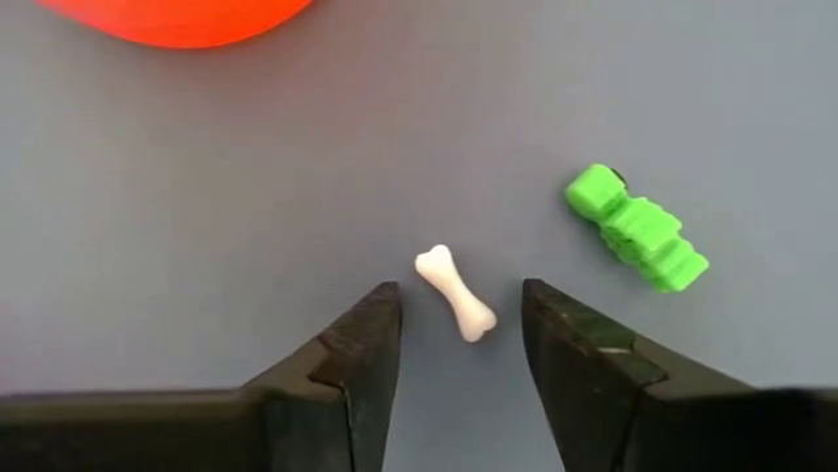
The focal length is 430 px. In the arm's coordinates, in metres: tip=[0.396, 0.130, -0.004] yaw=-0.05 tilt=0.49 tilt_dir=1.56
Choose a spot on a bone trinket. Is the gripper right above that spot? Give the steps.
Bone trinket: pixel (456, 293)
Going straight down, the gripper lands at: (457, 306)
Offset right in the picture ≈ 0.000 m
Offset up in the picture ≈ 0.004 m
Picture right, in the arm's axes = (cos(yaw), sin(yaw)) = (cos(-0.05), sin(-0.05)) = (0.999, -0.050)
Picture up, in the arm's axes = (-sin(yaw), cos(yaw)) = (0.050, 0.999)
Move = offset right × picture right + offset up × picture up = 0.000 × (0.999, -0.050) + 0.004 × (0.050, 0.999) = (0.000, 0.004) m
New position = tip + move = (0.396, 0.130) + (0.000, 0.004) = (0.396, 0.134) m
Length of the move = √(0.000² + 0.004²) = 0.004 m
Lined up (within 0.02 m)? 0.004 < 0.02, so yes
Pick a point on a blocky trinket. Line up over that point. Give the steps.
Blocky trinket: pixel (637, 235)
Going straight down, the gripper lands at: (457, 306)
Offset right in the picture ≈ 0.039 m
Offset up in the picture ≈ 0.017 m
Picture right, in the arm's axes = (cos(yaw), sin(yaw)) = (cos(-0.05), sin(-0.05)) = (0.999, -0.050)
Picture up, in the arm's axes = (-sin(yaw), cos(yaw)) = (0.050, 0.999)
Move = offset right × picture right + offset up × picture up = 0.039 × (0.999, -0.050) + 0.017 × (0.050, 0.999) = (0.040, 0.015) m
New position = tip + move = (0.396, 0.130) + (0.040, 0.015) = (0.436, 0.145) m
Length of the move = √(0.040² + 0.015²) = 0.043 m
Lined up before the move (within 0.02 m)? 0.043 ≥ 0.02, so no
